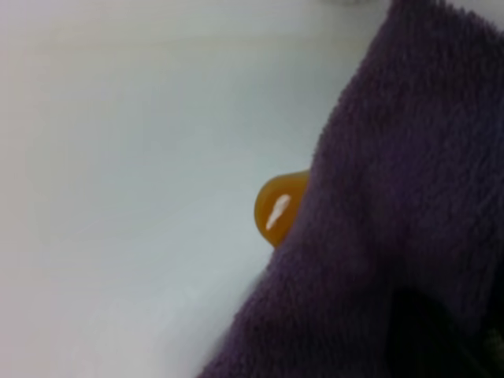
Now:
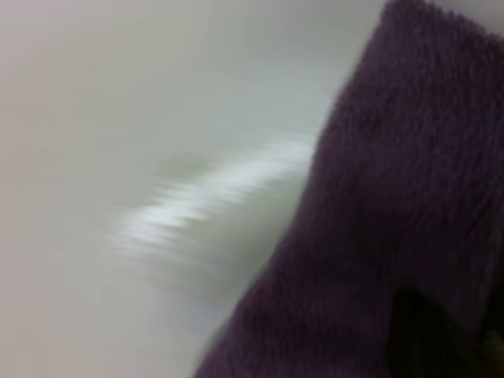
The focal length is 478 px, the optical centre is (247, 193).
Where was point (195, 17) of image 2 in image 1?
out of view
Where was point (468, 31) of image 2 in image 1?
moved
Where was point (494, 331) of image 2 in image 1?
on the gripper
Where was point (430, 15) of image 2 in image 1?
moved
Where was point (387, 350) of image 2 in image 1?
on the gripper
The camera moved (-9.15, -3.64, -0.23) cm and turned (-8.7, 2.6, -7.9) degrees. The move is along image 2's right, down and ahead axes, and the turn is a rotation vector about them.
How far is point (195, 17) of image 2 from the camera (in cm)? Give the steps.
Match in image 1: out of view, so can't triangulate
Depth ≈ 13.3 cm
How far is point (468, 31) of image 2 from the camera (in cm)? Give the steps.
Match in image 1: it moved, so can't triangulate
Depth ≈ 11.7 cm
